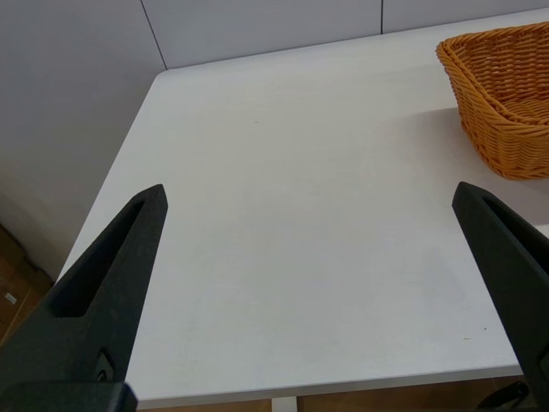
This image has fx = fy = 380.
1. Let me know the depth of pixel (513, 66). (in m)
0.433 metres
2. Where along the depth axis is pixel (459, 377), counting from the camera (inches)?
10.1 inches
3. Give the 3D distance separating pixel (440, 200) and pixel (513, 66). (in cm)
20.2 centimetres
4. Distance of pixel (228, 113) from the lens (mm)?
552 millimetres
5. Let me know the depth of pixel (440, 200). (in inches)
14.6 inches
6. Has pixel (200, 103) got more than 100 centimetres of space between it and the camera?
no
